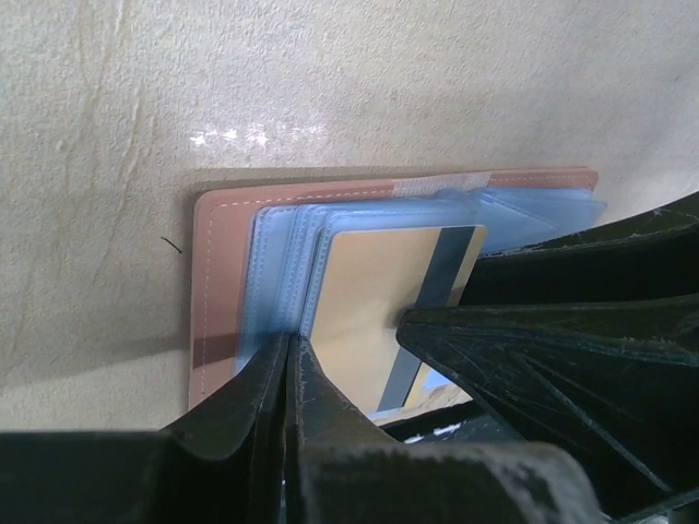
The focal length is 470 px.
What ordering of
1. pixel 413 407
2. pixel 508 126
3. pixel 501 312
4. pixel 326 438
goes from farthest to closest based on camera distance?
pixel 413 407 → pixel 508 126 → pixel 501 312 → pixel 326 438

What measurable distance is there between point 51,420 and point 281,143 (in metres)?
0.107

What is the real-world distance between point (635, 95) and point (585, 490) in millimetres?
190

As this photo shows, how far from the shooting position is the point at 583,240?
14.4 centimetres

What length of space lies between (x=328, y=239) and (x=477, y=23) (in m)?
0.072

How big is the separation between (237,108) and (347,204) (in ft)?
0.140

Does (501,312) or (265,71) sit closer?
(265,71)

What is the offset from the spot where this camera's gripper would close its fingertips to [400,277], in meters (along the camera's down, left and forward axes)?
(-0.020, -0.035, 0.005)

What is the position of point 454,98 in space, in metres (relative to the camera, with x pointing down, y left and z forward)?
(-0.048, -0.031, 0.141)

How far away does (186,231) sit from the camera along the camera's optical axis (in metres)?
0.121

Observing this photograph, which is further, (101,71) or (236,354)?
(236,354)

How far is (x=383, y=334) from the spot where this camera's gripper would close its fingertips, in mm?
37

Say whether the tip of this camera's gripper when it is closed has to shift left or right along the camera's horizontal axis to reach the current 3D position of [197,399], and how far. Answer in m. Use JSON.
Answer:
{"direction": "left", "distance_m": 0.031}

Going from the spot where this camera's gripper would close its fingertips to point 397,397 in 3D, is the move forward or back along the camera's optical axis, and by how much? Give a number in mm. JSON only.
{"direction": "forward", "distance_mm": 53}

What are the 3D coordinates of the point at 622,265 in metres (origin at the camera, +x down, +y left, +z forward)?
(0.001, -0.076, 0.137)

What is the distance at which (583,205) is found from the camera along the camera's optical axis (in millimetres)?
199

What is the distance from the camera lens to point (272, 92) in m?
0.113

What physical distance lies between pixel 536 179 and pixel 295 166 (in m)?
0.097

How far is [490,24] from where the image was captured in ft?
0.437

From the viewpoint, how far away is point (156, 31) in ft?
0.307

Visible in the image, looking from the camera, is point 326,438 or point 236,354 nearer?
point 326,438

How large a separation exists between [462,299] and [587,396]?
0.053 meters

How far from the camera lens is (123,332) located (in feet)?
0.421

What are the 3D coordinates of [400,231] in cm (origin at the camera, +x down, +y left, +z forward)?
(-0.9, -1.5, 14.3)

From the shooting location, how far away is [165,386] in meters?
0.147

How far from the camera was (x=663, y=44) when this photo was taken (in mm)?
173

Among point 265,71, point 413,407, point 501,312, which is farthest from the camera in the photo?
point 413,407
